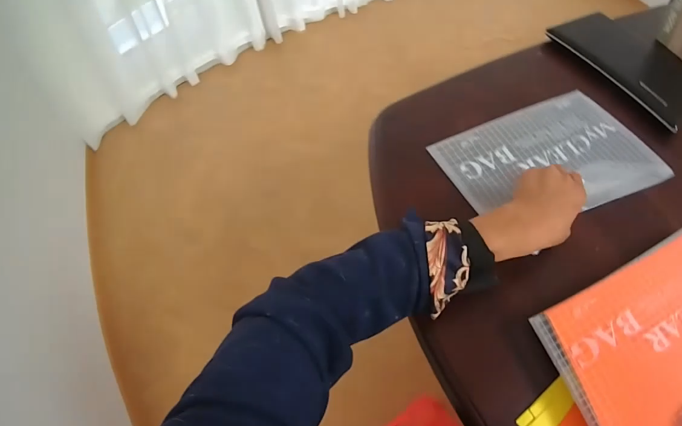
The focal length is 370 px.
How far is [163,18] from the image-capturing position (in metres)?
1.825

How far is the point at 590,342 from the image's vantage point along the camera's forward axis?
302 millimetres

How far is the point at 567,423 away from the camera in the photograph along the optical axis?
0.296 m

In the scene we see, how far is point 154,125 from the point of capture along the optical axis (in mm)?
1909

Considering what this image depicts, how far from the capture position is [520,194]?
353 millimetres

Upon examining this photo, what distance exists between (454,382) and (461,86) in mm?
475

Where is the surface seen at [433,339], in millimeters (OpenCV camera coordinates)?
(100, 143, 391)

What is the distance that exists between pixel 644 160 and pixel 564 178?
21.9cm

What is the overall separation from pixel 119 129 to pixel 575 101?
2.244m

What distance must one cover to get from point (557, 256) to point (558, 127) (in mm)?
229

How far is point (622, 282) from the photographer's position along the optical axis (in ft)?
1.061

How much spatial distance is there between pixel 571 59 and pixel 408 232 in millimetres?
553

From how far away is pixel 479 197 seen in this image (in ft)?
1.482

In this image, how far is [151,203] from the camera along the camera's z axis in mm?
1473

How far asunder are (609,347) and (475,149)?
323 mm

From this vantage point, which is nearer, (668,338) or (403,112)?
(668,338)

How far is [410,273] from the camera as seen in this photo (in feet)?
1.072

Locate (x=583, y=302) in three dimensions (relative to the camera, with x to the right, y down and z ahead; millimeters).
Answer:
(256, 98, 330)

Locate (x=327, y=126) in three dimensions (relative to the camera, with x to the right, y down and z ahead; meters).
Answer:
(-0.073, -0.415, 1.768)

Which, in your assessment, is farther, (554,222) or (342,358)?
(554,222)
